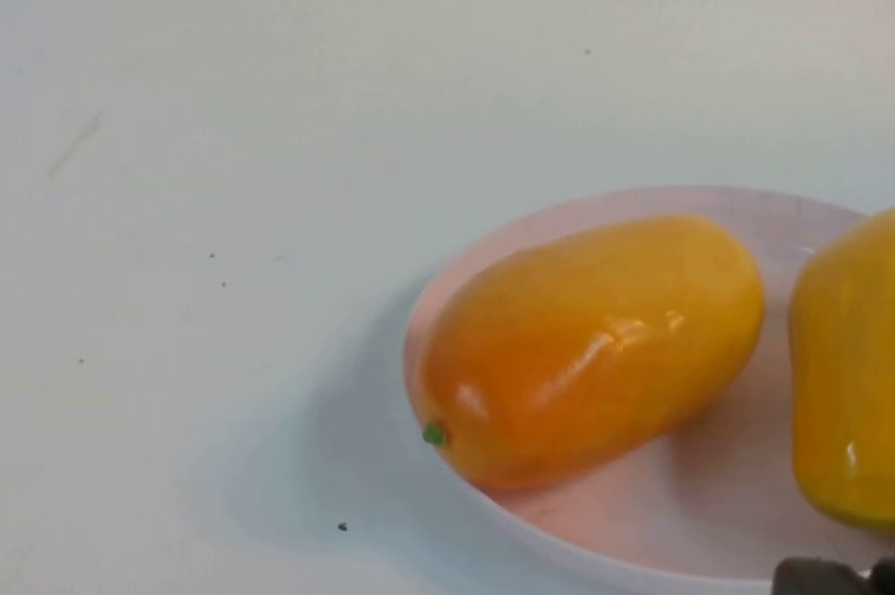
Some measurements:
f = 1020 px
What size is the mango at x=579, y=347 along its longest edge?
0.103 metres
